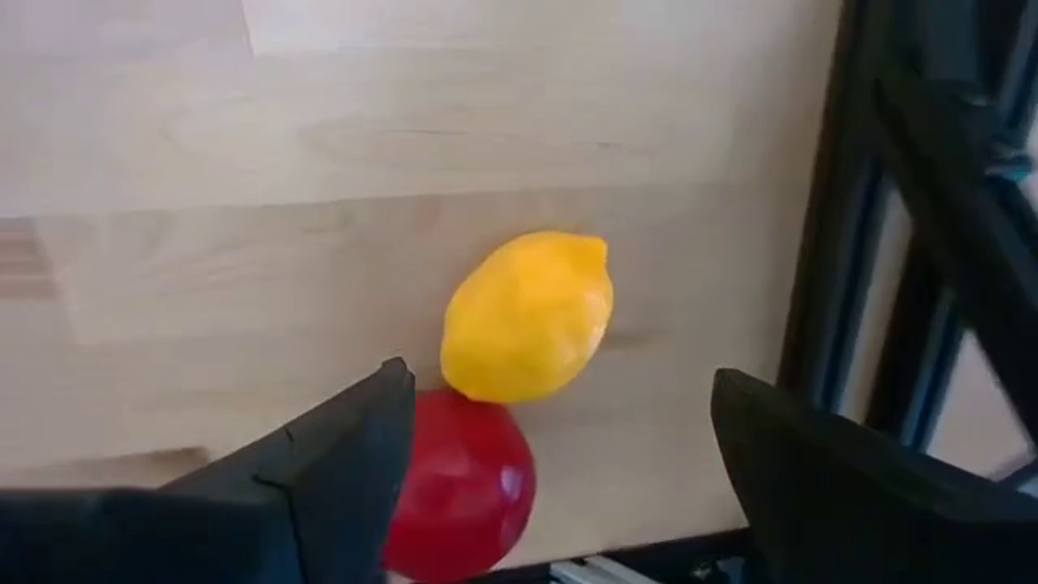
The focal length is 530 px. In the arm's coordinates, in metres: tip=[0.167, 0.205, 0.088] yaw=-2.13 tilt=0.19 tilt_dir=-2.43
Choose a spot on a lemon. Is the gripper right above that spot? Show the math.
Lemon: at (527, 317)
Spot straight below the gripper: (518, 270)
Error right in the image ≈ 0.002 m
Error up in the image ≈ -0.012 m
Image right, in the arm's axes = (cos(yaw), sin(yaw)) = (cos(-2.13), sin(-2.13)) = (-0.531, -0.848)
Image up, in the arm's axes = (-sin(yaw), cos(yaw)) = (0.848, -0.531)
Move = error right · image right + error up · image up = 0.002 · (-0.531, -0.848) + (-0.012) · (0.848, -0.531) = (-0.011, 0.005) m
Goal = tip + move = (0.167, 0.205) + (-0.011, 0.005) = (0.156, 0.210) m
Length of the move = √((-0.011)² + 0.005²) = 0.012 m
Lined up (within 0.02 m)? 0.012 < 0.02, so yes
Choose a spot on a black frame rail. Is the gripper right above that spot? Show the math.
Black frame rail: at (819, 244)
Spot straight below the gripper: (518, 270)
Error right in the image ≈ 0.128 m
Error up in the image ≈ -0.005 m, ignoring height (the point only appears above the landing spot because of the viewpoint)
Image right, in the arm's axes = (cos(yaw), sin(yaw)) = (cos(-2.13), sin(-2.13)) = (-0.531, -0.848)
Image up, in the arm's axes = (-sin(yaw), cos(yaw)) = (0.848, -0.531)
Move = error right · image right + error up · image up = 0.128 · (-0.531, -0.848) + (-0.005) · (0.848, -0.531) = (-0.072, -0.106) m
Goal = tip + move = (0.167, 0.205) + (-0.072, -0.106) = (0.095, 0.099) m
Length of the move = √((-0.072)² + (-0.106)²) = 0.128 m
Lined up (within 0.02 m)? 0.128 ≥ 0.02, so no
